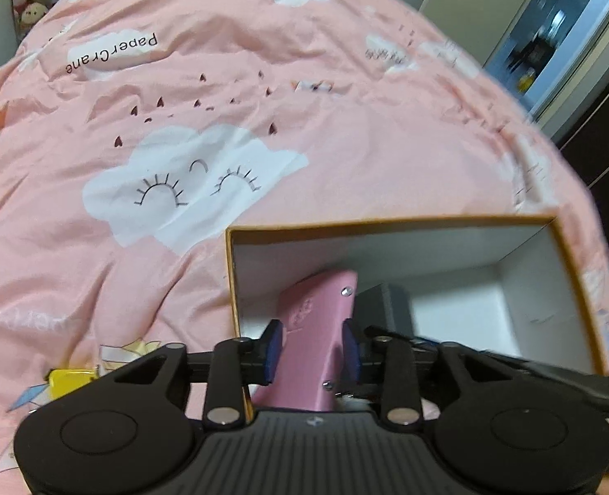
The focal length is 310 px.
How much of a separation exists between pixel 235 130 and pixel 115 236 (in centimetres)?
19.4

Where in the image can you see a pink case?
(319, 329)

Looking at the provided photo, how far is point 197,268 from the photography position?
256mm

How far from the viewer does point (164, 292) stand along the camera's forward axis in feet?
0.819

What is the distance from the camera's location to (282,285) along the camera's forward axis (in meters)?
0.232

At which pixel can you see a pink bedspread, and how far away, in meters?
(272,82), 0.440 meters

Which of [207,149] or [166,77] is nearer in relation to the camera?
[207,149]

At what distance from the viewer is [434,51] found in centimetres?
68.6

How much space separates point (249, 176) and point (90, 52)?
0.406 meters

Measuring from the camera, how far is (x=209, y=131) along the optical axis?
340mm

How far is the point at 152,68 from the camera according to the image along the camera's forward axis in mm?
394

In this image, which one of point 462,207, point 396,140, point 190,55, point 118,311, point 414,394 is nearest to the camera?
point 414,394

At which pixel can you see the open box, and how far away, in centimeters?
(395,225), 19.4 centimeters

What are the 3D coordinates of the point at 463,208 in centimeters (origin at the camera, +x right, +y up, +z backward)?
(18.1, 4.6, -31.5)

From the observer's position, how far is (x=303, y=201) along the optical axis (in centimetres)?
29.2

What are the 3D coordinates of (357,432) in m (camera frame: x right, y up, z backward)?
(0.011, -0.038, -0.054)

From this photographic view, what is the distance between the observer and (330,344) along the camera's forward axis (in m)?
0.177

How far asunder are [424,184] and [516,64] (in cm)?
449.6

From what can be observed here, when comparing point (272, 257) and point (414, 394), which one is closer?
point (414, 394)

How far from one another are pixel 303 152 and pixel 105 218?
0.237 metres
